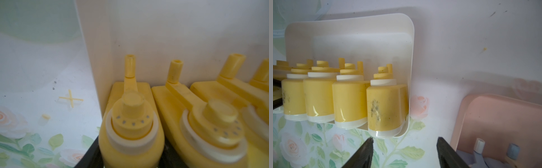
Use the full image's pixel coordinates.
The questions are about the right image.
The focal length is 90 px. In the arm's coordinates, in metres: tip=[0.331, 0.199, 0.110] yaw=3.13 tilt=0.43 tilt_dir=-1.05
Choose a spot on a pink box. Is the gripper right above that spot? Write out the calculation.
Pink box: at (498, 116)
Spot straight below the gripper: (416, 109)
Offset right in the image ≈ 0.139 m
Offset up in the image ≈ 0.000 m
Image right, in the arm's axes = (cos(yaw), sin(yaw)) = (cos(3.13), sin(3.13)) = (-1.000, 0.012)
Image up, in the arm's axes = (-sin(yaw), cos(yaw)) = (-0.012, -1.000)
Move = offset right * image right + offset up * image up = 0.139 * (-1.000, 0.012) + 0.000 * (-0.012, -1.000) = (-0.139, 0.002) m
Target = tip + move = (0.331, 0.199) + (-0.139, 0.002) = (0.192, 0.201) m
Distance to move = sqrt((-0.139)^2 + 0.002^2) = 0.139 m
Lined up (within 0.02 m)? 0.139 >= 0.02, so no
